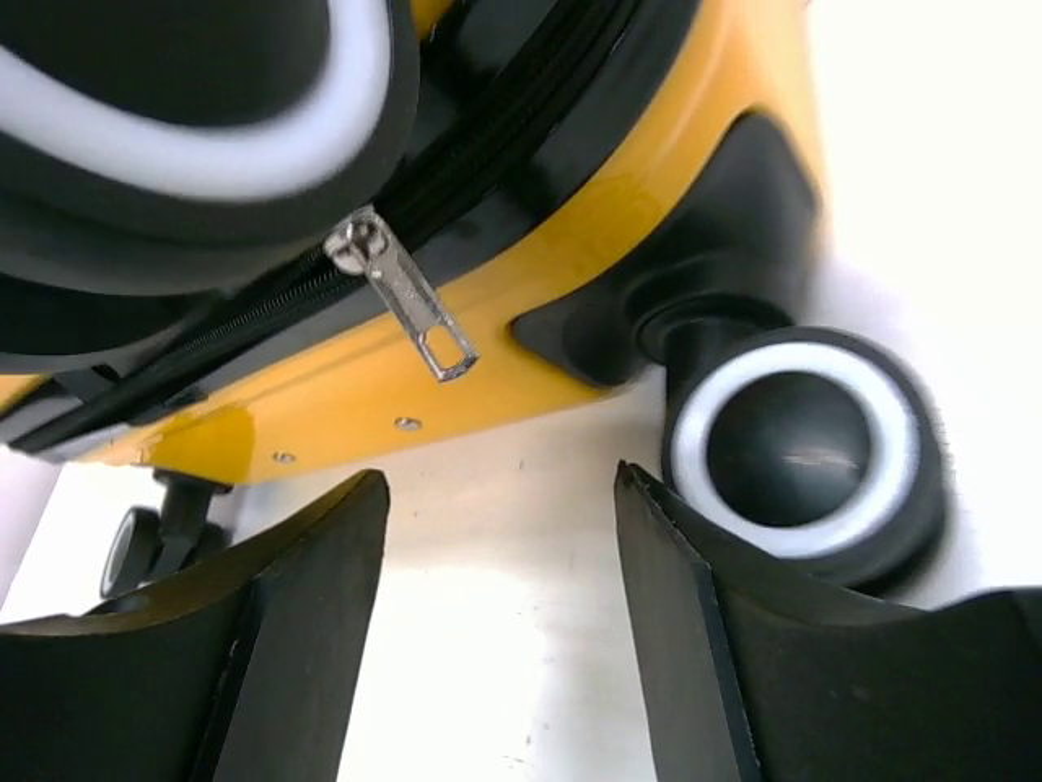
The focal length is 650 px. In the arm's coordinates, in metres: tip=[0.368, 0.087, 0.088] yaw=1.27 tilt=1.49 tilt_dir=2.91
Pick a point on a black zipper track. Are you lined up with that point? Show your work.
Black zipper track: pixel (529, 96)
Spot straight below the gripper: (655, 555)
Offset right in the picture ~ 0.050 m (measured parallel to the ground, though from here the point appears left of the landing spot)
Offset up in the picture ~ 0.043 m
Picture right, in the arm's axes = (cos(yaw), sin(yaw)) = (cos(1.27), sin(1.27)) = (0.296, 0.955)
Picture up, in the arm's axes = (-sin(yaw), cos(yaw)) = (-0.955, 0.296)
Move = offset right * picture right + offset up * picture up = 0.050 * (0.296, 0.955) + 0.043 * (-0.955, 0.296) = (-0.026, 0.060) m
New position = tip + move = (0.368, 0.087) + (-0.026, 0.060) = (0.342, 0.147) m
Length of the move = sqrt((-0.026)**2 + 0.060**2) = 0.065 m
Lined up (within 0.02 m)? 0.065 >= 0.02, so no
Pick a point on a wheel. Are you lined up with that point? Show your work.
Wheel: pixel (135, 546)
Spot straight below the gripper: (655, 555)
Offset right in the picture ~ -0.284 m
Offset up in the picture ~ 0.059 m
Picture right, in the arm's axes = (cos(yaw), sin(yaw)) = (cos(1.27), sin(1.27)) = (0.296, 0.955)
Picture up, in the arm's axes = (-sin(yaw), cos(yaw)) = (-0.955, 0.296)
Move = offset right * picture right + offset up * picture up = -0.284 * (0.296, 0.955) + 0.059 * (-0.955, 0.296) = (-0.140, -0.254) m
New position = tip + move = (0.368, 0.087) + (-0.140, -0.254) = (0.228, -0.167) m
Length of the move = sqrt((-0.140)**2 + (-0.254)**2) = 0.290 m
Lined up (within 0.02 m)? 0.290 >= 0.02, so no
